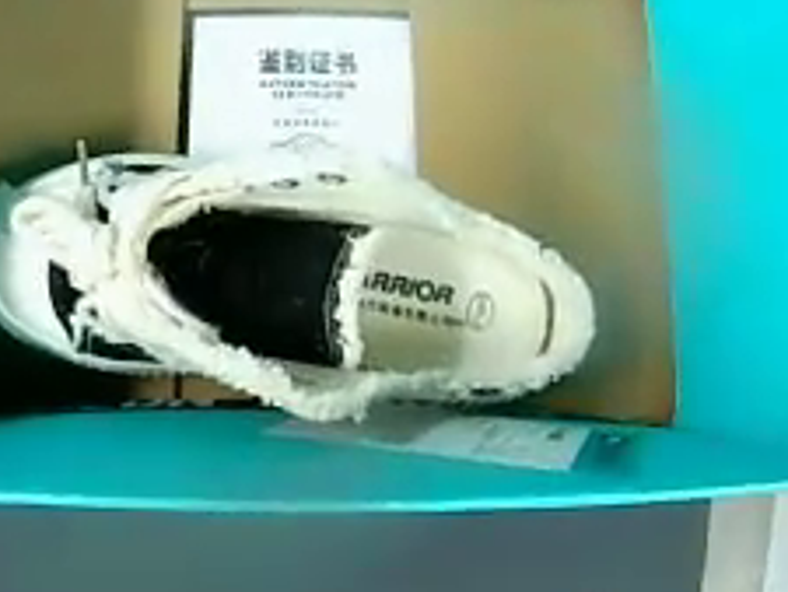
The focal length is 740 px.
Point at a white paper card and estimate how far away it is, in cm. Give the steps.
Location: (271, 75)
Opposite edges: (190, 91), (411, 91)
Span in the image = 411 - 190 = 221 px
Real span ≈ 10.9 cm
Depth = focal length · real span / span in the image = 740 · 10.9 / 221 = 36.5 cm
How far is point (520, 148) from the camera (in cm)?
34.2
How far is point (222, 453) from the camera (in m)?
0.23
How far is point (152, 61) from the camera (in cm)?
34.4
